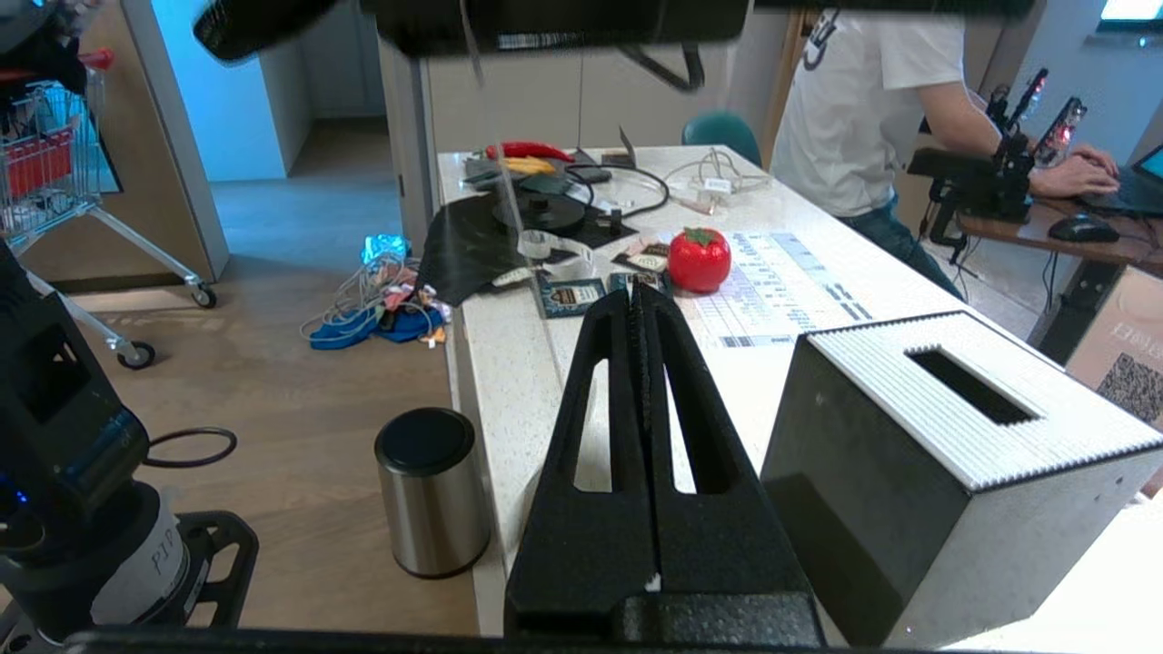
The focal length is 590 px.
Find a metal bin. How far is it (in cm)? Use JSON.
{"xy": [431, 491], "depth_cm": 118.5}
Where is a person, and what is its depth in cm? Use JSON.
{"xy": [873, 108], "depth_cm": 123.7}
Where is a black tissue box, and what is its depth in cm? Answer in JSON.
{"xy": [954, 455], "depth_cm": 27.9}
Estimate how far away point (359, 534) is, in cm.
138.8
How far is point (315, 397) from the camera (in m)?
1.80
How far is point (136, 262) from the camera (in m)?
2.20
